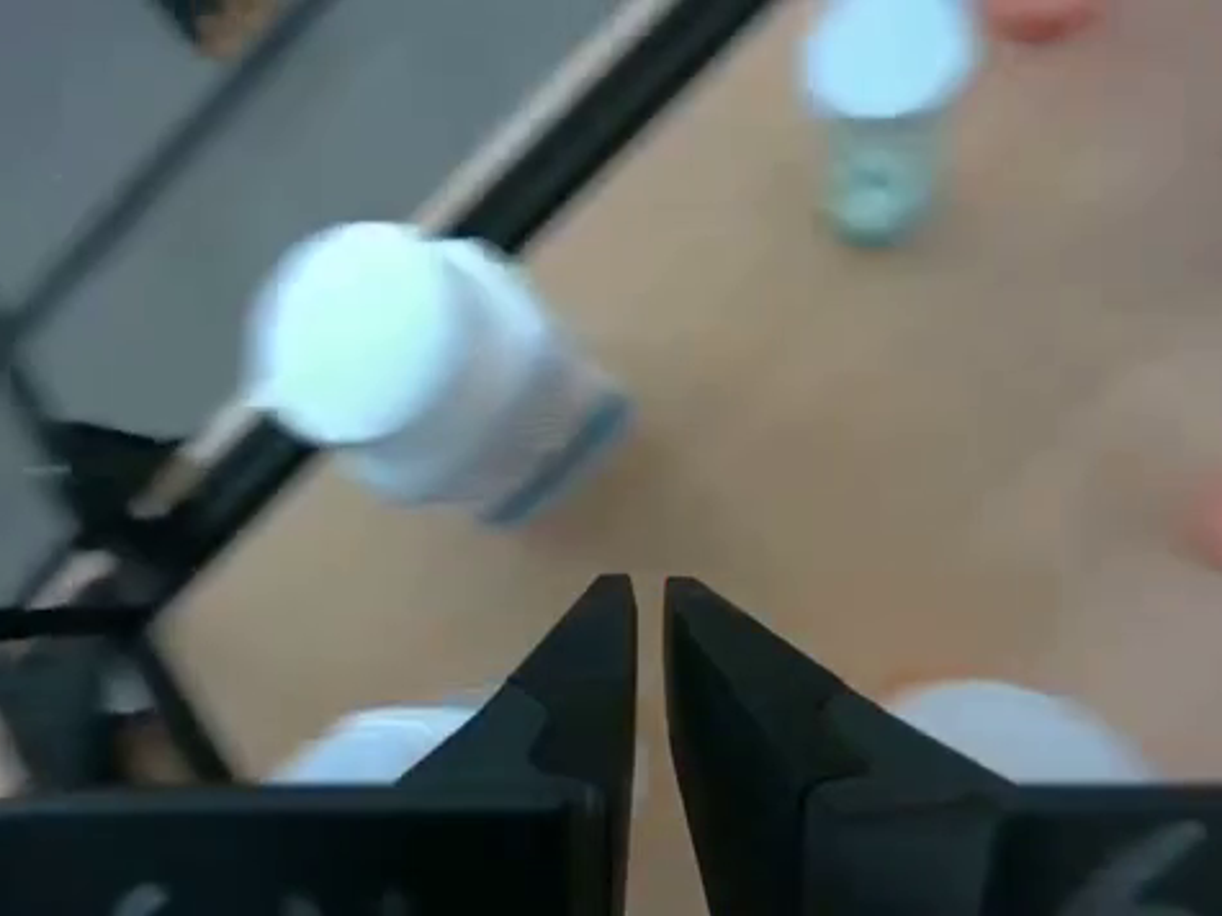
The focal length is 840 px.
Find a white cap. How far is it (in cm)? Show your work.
Position in the image: (888, 60)
Opposite edges: (803, 56), (976, 56)
Apparent size = 976 - 803 = 173 px
Actual size ≈ 2.8 cm
Depth = focal length * actual size / apparent size = 840 * 2.8 / 173 = 13.6 cm
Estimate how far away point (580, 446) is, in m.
0.192
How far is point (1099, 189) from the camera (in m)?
0.183
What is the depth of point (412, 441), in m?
0.140
